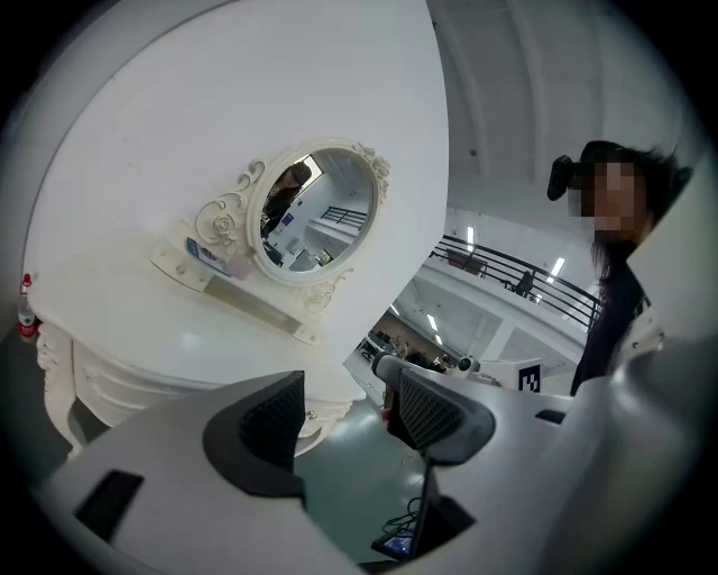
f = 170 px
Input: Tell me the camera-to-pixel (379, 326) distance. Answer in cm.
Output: 627.3 cm
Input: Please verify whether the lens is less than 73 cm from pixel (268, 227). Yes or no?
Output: yes
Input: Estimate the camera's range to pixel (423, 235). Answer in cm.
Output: 115.8 cm
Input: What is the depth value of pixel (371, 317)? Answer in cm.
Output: 119.2 cm
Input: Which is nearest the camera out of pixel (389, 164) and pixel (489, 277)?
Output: pixel (389, 164)
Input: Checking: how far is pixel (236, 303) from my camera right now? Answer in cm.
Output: 49.7 cm
